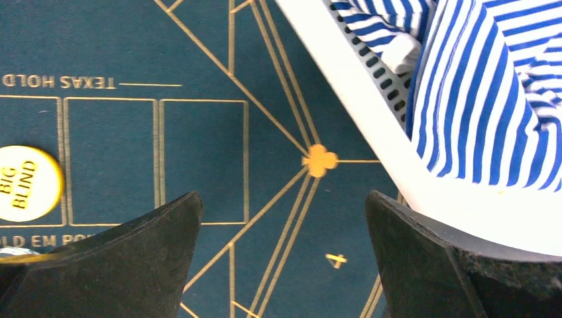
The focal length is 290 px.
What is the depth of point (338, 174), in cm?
21.4
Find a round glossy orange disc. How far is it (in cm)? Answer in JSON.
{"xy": [26, 183], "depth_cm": 18.8}
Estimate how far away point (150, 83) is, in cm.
19.7
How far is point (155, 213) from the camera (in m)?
0.109
